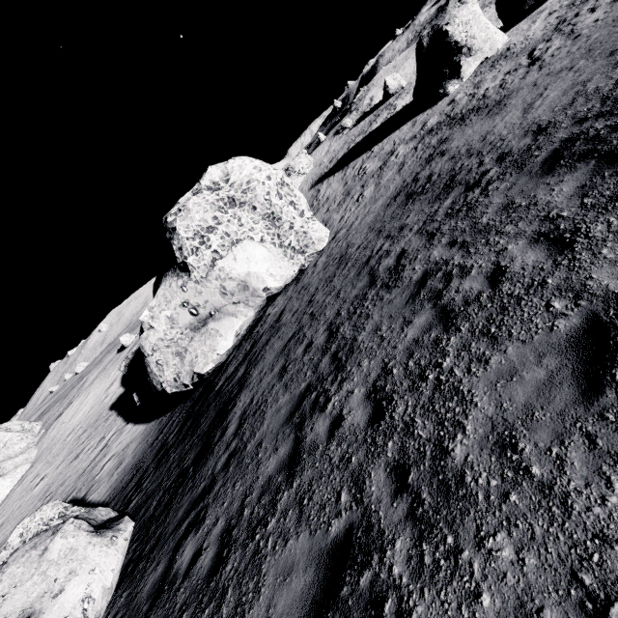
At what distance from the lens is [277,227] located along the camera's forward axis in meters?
16.3

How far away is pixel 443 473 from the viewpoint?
12.3 feet

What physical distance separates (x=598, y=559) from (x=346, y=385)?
459 centimetres

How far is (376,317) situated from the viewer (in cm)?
796

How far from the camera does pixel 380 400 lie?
18.3 ft

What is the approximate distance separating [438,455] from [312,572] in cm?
230

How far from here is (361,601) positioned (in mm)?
3414

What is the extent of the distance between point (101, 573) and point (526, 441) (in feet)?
33.8

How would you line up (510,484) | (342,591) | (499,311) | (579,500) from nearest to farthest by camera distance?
(579,500) < (510,484) < (342,591) < (499,311)

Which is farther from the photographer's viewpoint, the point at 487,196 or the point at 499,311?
the point at 487,196

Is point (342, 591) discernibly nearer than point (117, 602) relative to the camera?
Yes

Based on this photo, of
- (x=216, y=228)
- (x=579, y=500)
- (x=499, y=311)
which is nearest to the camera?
(x=579, y=500)

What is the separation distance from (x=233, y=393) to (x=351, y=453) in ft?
27.6

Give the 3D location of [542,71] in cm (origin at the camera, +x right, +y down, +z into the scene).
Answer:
(939, -955, 1245)

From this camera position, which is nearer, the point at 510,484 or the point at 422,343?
the point at 510,484

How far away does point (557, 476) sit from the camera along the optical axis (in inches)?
115

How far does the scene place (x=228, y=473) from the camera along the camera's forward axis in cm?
797

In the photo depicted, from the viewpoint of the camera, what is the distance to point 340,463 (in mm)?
5184

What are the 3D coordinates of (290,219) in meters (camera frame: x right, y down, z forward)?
(-1.00, -4.76, 16.45)

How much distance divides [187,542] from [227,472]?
5.22 ft

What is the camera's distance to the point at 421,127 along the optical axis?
20.8 metres

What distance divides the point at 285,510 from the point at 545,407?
434 cm

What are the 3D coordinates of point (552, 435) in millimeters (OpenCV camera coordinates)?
(2520, 1312, 3193)
